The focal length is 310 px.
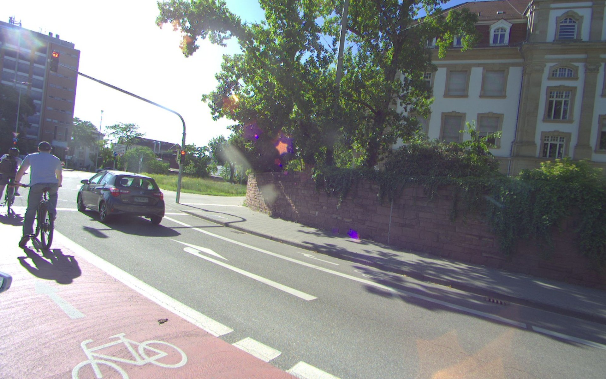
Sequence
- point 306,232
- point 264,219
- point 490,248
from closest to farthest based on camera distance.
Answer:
point 490,248 < point 306,232 < point 264,219

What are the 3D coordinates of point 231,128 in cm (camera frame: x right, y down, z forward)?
(-433, -398, 1844)

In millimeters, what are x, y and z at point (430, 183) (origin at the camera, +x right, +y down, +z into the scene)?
(4166, -473, 10276)

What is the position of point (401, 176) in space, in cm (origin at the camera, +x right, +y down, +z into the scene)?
(342, -74, 1099)

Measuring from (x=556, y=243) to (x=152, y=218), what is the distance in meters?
11.7

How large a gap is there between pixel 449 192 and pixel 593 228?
3.47 metres

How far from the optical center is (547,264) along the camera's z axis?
8.43 meters

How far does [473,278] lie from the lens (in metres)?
7.72

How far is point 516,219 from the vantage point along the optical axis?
8.68 metres

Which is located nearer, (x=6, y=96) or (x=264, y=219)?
(x=264, y=219)

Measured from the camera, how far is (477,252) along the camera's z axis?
9.40 m

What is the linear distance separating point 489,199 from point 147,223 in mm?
10711

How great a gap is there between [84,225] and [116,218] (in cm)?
171

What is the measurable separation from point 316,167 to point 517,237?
819 cm

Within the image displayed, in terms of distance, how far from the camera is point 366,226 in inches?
469

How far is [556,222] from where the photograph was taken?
8162 mm

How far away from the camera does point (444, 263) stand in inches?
356

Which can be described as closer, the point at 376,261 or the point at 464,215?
the point at 376,261

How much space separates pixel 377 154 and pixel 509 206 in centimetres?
1113

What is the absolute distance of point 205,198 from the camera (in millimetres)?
25369

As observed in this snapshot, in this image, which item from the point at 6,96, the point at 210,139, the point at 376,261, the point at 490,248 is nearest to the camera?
the point at 376,261

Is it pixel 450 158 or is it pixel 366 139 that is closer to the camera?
pixel 450 158

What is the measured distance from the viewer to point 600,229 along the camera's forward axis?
7.69m
